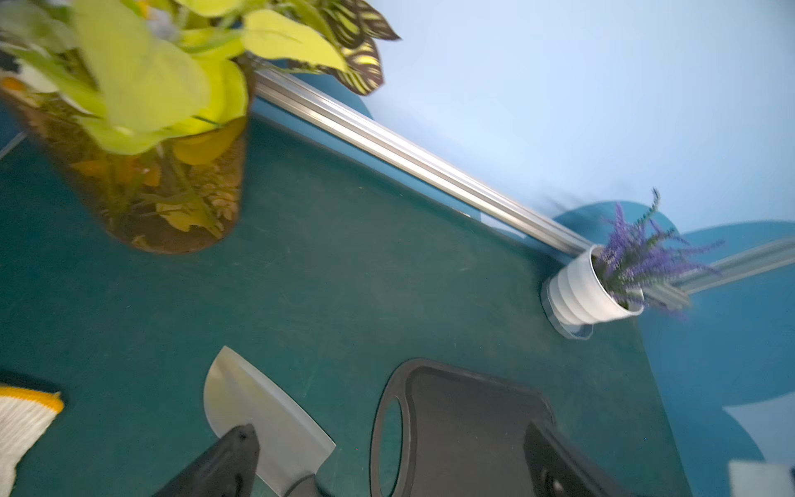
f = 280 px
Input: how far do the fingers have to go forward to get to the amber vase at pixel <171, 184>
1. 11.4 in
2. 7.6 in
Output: 2.
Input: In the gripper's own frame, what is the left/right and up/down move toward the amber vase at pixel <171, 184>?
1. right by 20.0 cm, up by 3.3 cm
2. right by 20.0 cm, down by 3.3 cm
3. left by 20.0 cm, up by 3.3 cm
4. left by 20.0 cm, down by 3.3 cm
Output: 3.
